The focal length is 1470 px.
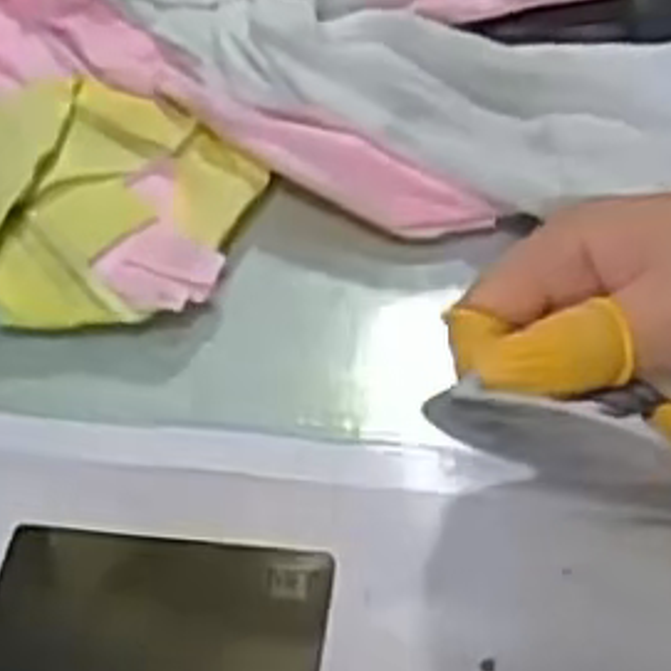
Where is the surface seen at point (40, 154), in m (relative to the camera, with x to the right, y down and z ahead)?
(-0.096, -0.059, 0.475)

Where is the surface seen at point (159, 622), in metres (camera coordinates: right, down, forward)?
(-0.044, 0.071, 0.369)

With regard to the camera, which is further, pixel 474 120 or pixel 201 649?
pixel 474 120

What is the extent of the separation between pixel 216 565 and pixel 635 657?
106 mm

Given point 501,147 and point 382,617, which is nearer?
point 382,617

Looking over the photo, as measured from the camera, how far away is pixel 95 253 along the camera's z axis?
452mm

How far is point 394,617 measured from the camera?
0.364 metres

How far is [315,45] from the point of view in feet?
1.629

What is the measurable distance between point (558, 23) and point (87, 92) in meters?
0.177

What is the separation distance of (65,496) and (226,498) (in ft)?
0.144

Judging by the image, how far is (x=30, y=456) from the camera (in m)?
0.405

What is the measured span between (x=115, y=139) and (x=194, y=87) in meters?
0.033

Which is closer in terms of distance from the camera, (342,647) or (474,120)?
(342,647)

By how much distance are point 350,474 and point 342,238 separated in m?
0.097

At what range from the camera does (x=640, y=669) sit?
351 mm

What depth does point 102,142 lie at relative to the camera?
49.2cm

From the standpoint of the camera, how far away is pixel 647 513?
380 millimetres

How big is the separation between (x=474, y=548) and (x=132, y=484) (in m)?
0.093

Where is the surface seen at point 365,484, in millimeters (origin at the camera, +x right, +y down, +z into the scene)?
(8, 39, 394)

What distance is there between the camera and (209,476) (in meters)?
0.397

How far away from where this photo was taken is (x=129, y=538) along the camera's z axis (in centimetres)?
38.5
